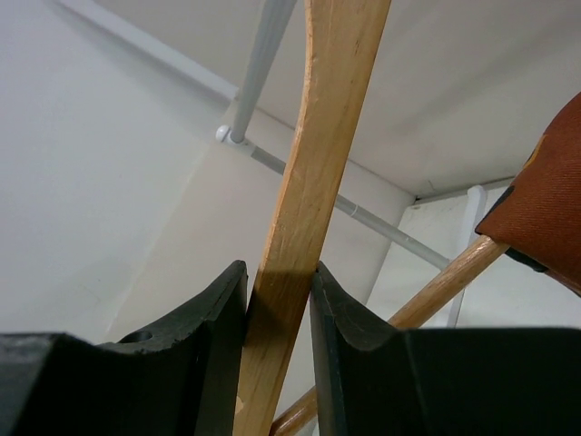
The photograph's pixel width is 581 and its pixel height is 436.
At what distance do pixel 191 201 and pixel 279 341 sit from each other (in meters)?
0.807

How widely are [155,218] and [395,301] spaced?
23.87 inches

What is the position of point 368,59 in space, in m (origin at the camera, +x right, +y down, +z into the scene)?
(0.024, -0.051, 0.114)

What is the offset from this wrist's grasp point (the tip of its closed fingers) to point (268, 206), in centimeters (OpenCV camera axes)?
(-5.7, -5.6, 78.6)

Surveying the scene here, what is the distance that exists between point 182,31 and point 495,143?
0.695 meters

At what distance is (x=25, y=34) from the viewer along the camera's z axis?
0.856 metres

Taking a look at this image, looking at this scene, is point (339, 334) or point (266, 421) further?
point (266, 421)

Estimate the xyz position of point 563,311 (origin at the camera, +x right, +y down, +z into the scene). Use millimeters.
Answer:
(356, 119, 465)

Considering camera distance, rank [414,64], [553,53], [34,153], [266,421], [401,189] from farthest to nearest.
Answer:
1. [401,189]
2. [34,153]
3. [414,64]
4. [553,53]
5. [266,421]

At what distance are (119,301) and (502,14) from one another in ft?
2.927

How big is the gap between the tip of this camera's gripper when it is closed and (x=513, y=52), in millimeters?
471

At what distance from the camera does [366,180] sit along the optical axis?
1009 millimetres

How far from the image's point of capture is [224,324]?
9.0cm

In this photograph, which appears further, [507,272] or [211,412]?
[507,272]

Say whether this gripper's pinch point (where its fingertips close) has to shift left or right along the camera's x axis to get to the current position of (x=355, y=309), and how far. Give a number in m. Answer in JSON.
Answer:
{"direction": "right", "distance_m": 0.021}

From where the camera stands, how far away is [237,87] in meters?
0.924

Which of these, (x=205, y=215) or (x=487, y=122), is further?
(x=205, y=215)

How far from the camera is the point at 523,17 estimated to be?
1.316 feet

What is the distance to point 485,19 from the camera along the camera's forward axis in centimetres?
42.4

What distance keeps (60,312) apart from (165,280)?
246mm

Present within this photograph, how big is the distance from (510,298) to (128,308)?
0.784m

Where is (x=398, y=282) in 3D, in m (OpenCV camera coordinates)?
(0.255, 0.148, 0.864)

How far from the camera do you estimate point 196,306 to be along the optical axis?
9.5 cm

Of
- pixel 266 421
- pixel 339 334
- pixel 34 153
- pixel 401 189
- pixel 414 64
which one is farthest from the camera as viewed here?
pixel 401 189

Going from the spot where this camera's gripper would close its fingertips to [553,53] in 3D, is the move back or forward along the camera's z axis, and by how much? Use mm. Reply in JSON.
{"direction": "forward", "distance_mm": 273}

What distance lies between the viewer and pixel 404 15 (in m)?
0.473

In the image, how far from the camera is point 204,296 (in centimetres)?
10.4
